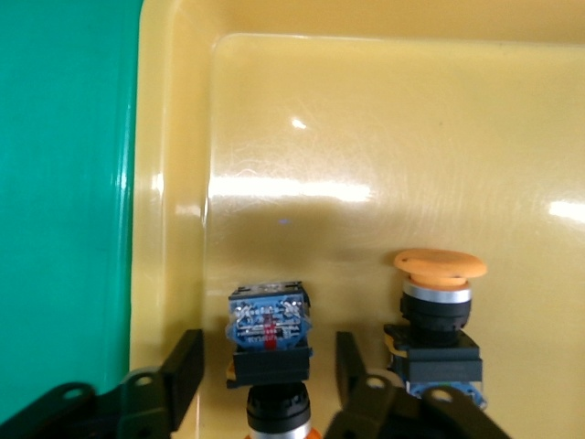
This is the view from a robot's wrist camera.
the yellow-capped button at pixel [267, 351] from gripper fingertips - 0.017 meters
